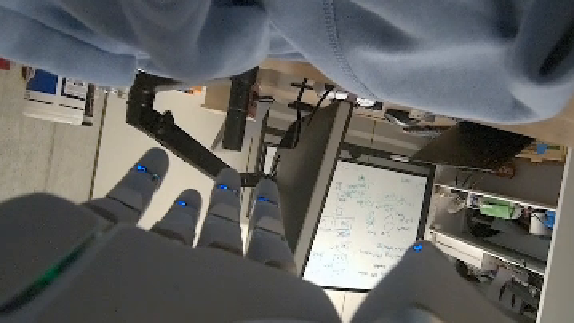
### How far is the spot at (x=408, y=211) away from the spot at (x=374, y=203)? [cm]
approximately 27.1cm

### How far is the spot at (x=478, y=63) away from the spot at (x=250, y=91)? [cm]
approximately 44.7cm

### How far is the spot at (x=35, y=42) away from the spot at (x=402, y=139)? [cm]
approximately 248.9cm

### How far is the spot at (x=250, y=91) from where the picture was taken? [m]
approximately 0.596m

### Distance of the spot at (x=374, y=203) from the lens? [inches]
approximately 92.1in

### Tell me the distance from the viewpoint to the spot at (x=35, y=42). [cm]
approximately 18.7cm

